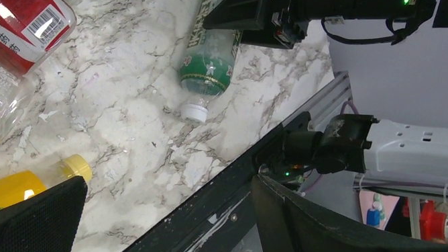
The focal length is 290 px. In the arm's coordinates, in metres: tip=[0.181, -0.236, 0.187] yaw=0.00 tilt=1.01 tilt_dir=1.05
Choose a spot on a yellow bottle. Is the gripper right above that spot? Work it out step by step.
Yellow bottle: at (10, 190)
Going straight down, the gripper lands at: (67, 159)
Offset right in the picture: about -0.050 m
Offset up in the picture: about -0.020 m
Picture right, in the arm's axes = (cos(yaw), sin(yaw)) = (cos(0.00), sin(0.00)) = (1.000, 0.000)
Picture up, in the arm's axes = (-sin(yaw), cos(yaw)) = (0.000, 1.000)
Move = offset right * picture right + offset up * picture up = -0.050 * (1.000, 0.000) + (-0.020) * (0.000, 1.000) = (-0.050, -0.020) m
New position = tip + move = (0.181, -0.236) + (-0.050, -0.020) = (0.131, -0.256) m
Length of the move = sqrt((-0.050)^2 + (-0.020)^2) = 0.054 m
Lined up (within 0.02 m)? 0.054 >= 0.02, so no
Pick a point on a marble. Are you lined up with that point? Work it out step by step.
Marble: at (100, 116)
Going straight down, the gripper lands at: (67, 159)
Offset right in the picture: about 0.045 m
Offset up in the picture: about 0.042 m
Picture right, in the arm's axes = (cos(yaw), sin(yaw)) = (cos(0.00), sin(0.00)) = (1.000, 0.000)
Picture up, in the arm's axes = (-sin(yaw), cos(yaw)) = (0.000, 1.000)
Move = offset right * picture right + offset up * picture up = 0.045 * (1.000, 0.000) + 0.042 * (0.000, 1.000) = (0.045, 0.042) m
New position = tip + move = (0.181, -0.236) + (0.045, 0.042) = (0.226, -0.194) m
Length of the move = sqrt(0.045^2 + 0.042^2) = 0.062 m
Lined up (within 0.02 m)? 0.062 >= 0.02, so no
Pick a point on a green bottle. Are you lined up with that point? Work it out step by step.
Green bottle: at (205, 71)
Going straight down, the gripper lands at: (67, 159)
Offset right in the picture: about 0.151 m
Offset up in the picture: about 0.095 m
Picture right, in the arm's axes = (cos(yaw), sin(yaw)) = (cos(0.00), sin(0.00)) = (1.000, 0.000)
Picture up, in the arm's axes = (-sin(yaw), cos(yaw)) = (0.000, 1.000)
Move = offset right * picture right + offset up * picture up = 0.151 * (1.000, 0.000) + 0.095 * (0.000, 1.000) = (0.151, 0.095) m
New position = tip + move = (0.181, -0.236) + (0.151, 0.095) = (0.332, -0.141) m
Length of the move = sqrt(0.151^2 + 0.095^2) = 0.178 m
Lined up (within 0.02 m)? 0.178 >= 0.02, so no
